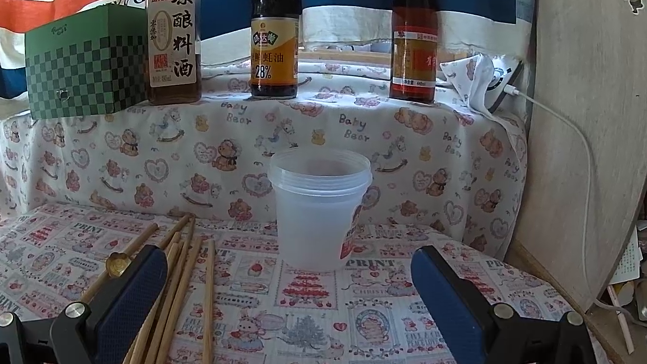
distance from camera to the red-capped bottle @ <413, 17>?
Approx. 31.8 centimeters.
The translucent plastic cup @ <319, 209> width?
Approx. 7.5 centimeters.
